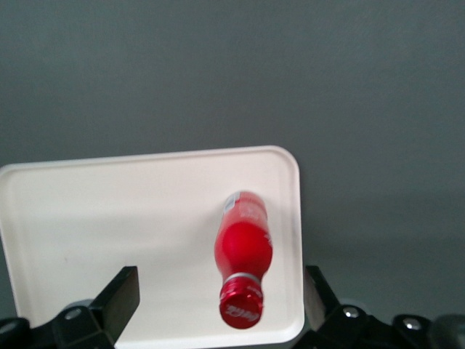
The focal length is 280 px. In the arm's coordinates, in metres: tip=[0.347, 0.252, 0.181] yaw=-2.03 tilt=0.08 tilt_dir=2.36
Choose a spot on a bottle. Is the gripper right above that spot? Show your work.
Bottle: at (243, 243)
Spot straight below the gripper: (232, 188)
Gap right in the picture ≈ 0.013 m
Gap up in the picture ≈ -0.011 m
Picture right, in the arm's axes = (cos(yaw), sin(yaw)) = (cos(-2.03), sin(-2.03)) = (-0.443, -0.896)
Picture up, in the arm's axes = (-sin(yaw), cos(yaw)) = (0.896, -0.443)
Move = gap right * picture right + gap up * picture up = 0.013 * (-0.443, -0.896) + (-0.011) * (0.896, -0.443) = (-0.016, -0.007) m
Goal = tip + move = (0.347, 0.252) + (-0.016, -0.007) = (0.331, 0.245) m
Length of the move = sqrt((-0.016)^2 + (-0.007)^2) = 0.017 m
Lined up (within 0.02 m)? 0.017 < 0.02, so yes
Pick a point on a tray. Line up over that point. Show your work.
Tray: at (80, 219)
Spot straight below the gripper: (232, 188)
Gap right in the picture ≈ -0.192 m
Gap up in the picture ≈ -0.039 m
Picture right, in the arm's axes = (cos(yaw), sin(yaw)) = (cos(-2.03), sin(-2.03)) = (-0.443, -0.896)
Picture up, in the arm's axes = (-sin(yaw), cos(yaw)) = (0.896, -0.443)
Move = gap right * picture right + gap up * picture up = -0.192 * (-0.443, -0.896) + (-0.039) * (0.896, -0.443) = (0.050, 0.189) m
Goal = tip + move = (0.347, 0.252) + (0.050, 0.189) = (0.397, 0.441) m
Length of the move = sqrt(0.050^2 + 0.189^2) = 0.196 m
Lined up before moving (within 0.02 m)? 0.196 >= 0.02, so no
